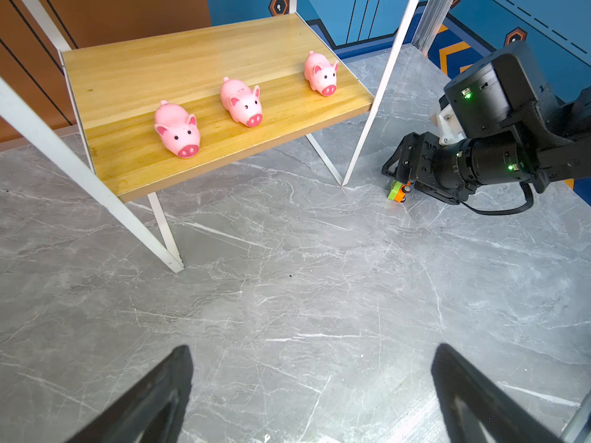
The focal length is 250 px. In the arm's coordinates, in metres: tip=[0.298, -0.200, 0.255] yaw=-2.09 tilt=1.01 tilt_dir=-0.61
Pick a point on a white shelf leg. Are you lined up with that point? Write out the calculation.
White shelf leg: pixel (19, 109)
Going straight down, the gripper lands at: (283, 370)
Error right in the image ≈ -0.151 m
Error up in the image ≈ 0.106 m
Image right, in the arm's axes = (cos(yaw), sin(yaw)) = (cos(-2.09), sin(-2.09)) = (-0.496, -0.868)
Image up, in the arm's axes = (-sin(yaw), cos(yaw)) = (0.868, -0.496)
Move = error right × image right + error up × image up = -0.151 × (-0.496, -0.868) + 0.106 × (0.868, -0.496) = (0.167, 0.078) m
New position = tip + move = (0.298, -0.200) + (0.167, 0.078) = (0.465, -0.122) m
Length of the move = √(0.167² + 0.078²) = 0.184 m
Lined up (within 0.02 m)? 0.184 ≥ 0.02, so no
